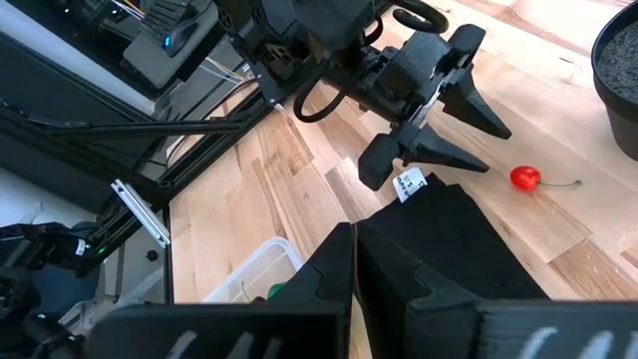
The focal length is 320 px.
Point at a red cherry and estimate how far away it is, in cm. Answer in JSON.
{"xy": [523, 175], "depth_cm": 30.0}
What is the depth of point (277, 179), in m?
0.517
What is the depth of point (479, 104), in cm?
30.7
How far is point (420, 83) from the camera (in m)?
0.281
